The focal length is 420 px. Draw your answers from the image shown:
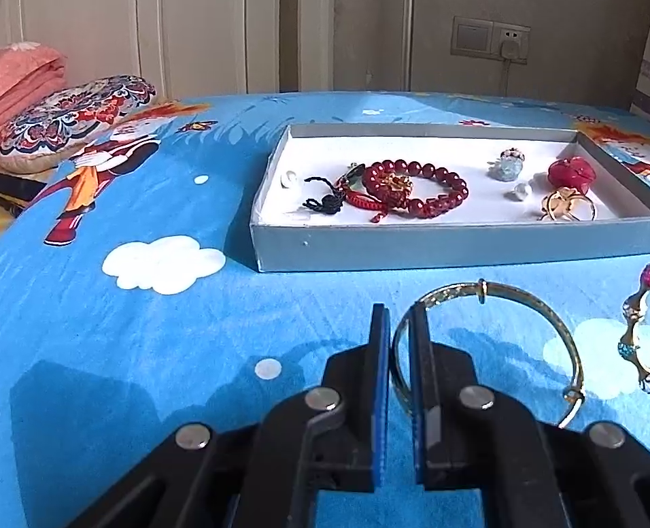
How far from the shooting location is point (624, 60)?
27.08 inches

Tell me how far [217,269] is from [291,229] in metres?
0.060

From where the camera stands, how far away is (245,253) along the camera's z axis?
267 millimetres

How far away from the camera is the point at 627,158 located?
37.2 cm

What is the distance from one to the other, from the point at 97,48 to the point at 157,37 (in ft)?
0.736

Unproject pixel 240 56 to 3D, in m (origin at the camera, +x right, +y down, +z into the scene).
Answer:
(-0.212, -0.468, 0.874)

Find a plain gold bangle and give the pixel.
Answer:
(538,322)

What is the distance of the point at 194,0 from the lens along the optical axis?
0.813m

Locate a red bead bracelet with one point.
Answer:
(429,189)

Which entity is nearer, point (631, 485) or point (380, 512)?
point (631, 485)

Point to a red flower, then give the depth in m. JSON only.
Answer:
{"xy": [572, 172], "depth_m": 0.292}

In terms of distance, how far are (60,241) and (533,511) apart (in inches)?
13.39

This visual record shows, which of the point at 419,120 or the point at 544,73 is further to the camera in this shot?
the point at 544,73

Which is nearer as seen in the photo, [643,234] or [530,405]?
[530,405]

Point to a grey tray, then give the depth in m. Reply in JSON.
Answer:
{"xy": [470, 247], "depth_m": 0.232}

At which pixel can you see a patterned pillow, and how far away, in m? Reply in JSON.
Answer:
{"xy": [75, 111], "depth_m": 0.630}

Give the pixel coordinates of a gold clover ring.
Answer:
[565, 206]

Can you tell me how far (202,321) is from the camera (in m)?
0.219

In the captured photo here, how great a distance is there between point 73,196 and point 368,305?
303 millimetres

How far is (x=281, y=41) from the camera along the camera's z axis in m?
0.851

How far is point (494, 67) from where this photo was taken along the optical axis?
2.602 ft

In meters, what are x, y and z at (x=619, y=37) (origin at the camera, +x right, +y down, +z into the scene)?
(0.642, -0.500, 0.662)

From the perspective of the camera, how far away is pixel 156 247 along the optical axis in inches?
10.86
